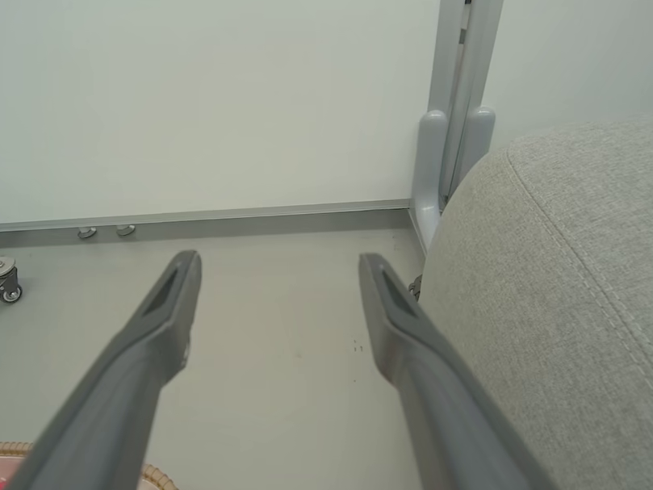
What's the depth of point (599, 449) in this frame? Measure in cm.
Maybe 18.2cm.

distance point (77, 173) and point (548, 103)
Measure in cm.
They're about 72.5cm apart.

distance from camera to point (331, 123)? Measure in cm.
Maybe 58.5cm.

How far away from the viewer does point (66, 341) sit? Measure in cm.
Depth: 56.1cm.

